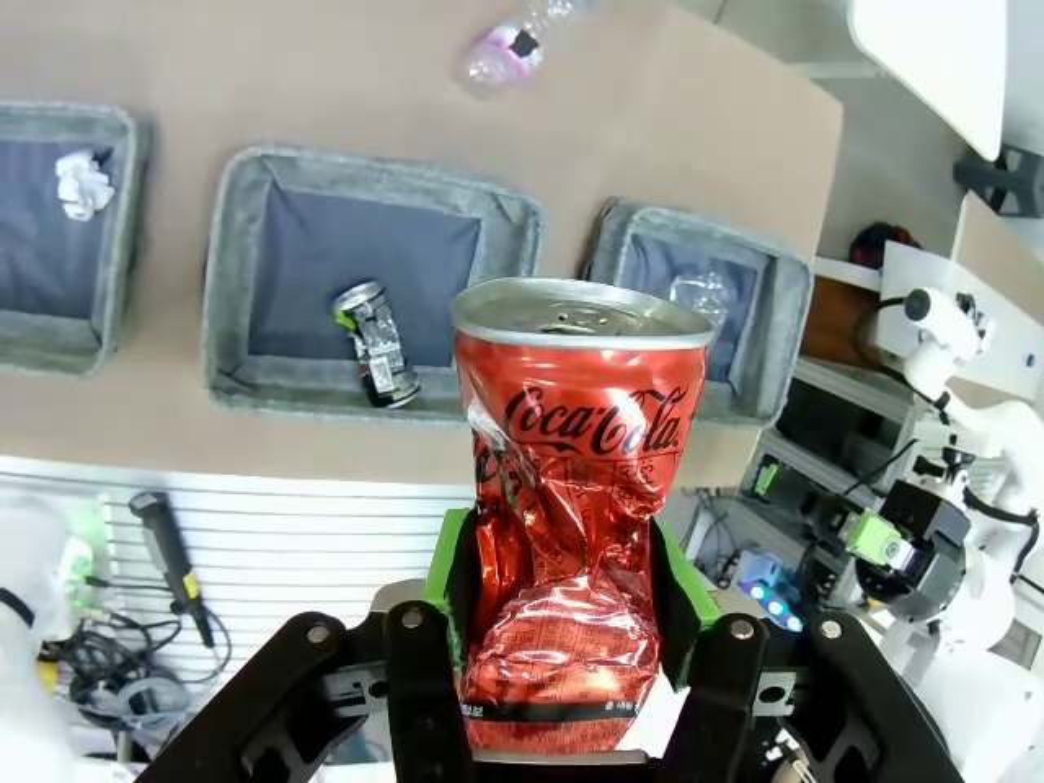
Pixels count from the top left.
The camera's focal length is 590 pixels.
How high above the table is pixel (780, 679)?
20.6in
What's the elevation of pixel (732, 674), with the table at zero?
20.5in
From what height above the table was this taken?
22.4in
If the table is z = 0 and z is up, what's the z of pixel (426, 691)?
19.9in
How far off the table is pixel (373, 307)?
2.0in
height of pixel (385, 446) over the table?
0.0in
